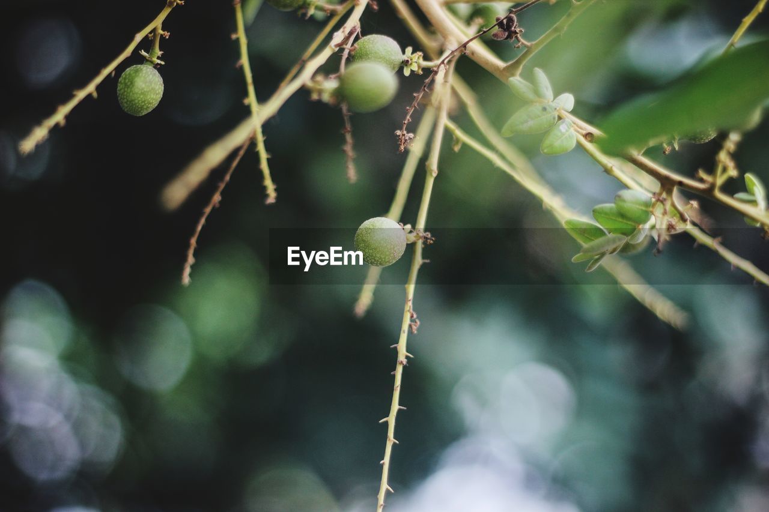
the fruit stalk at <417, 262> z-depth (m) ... 0.154
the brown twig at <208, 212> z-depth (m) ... 0.160
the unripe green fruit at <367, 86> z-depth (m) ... 0.133
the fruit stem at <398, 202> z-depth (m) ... 0.209
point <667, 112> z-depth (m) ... 0.108
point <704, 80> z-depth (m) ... 0.107
